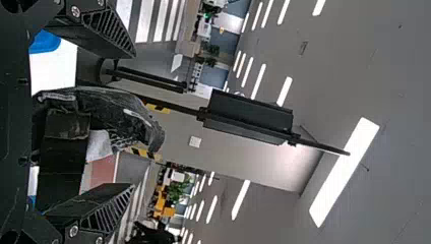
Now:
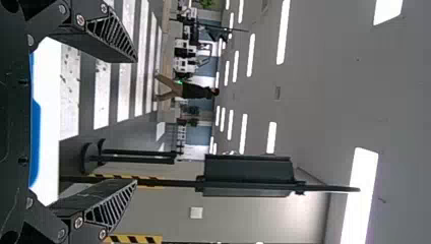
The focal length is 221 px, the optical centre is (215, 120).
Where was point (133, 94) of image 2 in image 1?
[155, 15]
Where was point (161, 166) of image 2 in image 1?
[171, 93]
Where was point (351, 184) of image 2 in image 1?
[344, 149]
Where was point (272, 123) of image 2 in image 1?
[289, 78]
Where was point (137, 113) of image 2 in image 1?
[156, 38]
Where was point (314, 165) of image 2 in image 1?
[316, 126]
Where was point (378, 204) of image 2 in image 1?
[361, 171]
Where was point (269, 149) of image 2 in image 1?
[279, 103]
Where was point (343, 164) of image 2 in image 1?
[343, 130]
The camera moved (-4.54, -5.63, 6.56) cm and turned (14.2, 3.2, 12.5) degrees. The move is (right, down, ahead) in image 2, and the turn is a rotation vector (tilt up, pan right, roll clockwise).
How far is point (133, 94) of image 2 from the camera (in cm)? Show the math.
Same point in image 1: (155, 15)
Lens distortion: small
With the camera's turn undone = (155, 15) rotated by (-14.2, -3.2, -12.5) degrees = (132, 90)
Parallax in y = 90 − 94 = -4 px, too small to triangulate
Depth by eye ≈ 382.2 cm
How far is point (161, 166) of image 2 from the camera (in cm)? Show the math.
Same point in image 1: (171, 93)
Lens distortion: small
With the camera's turn undone = (171, 93) rotated by (-14.2, -3.2, -12.5) degrees = (159, 159)
Parallax in y = 159 − 166 = -7 px, too small to triangulate
Depth by eye ≈ 253.5 cm
